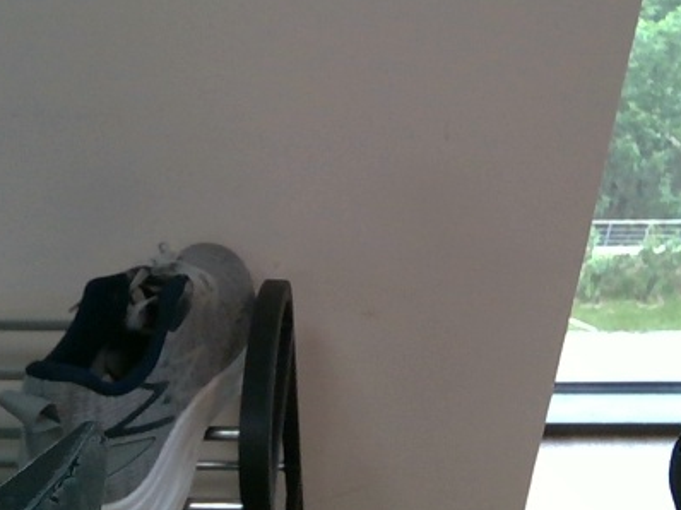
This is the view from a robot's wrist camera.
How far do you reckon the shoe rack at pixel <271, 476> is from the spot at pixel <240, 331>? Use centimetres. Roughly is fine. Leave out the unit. 11
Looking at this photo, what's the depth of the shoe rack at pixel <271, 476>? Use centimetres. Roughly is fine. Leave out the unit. 40
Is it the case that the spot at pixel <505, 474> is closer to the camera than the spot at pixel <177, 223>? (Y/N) N
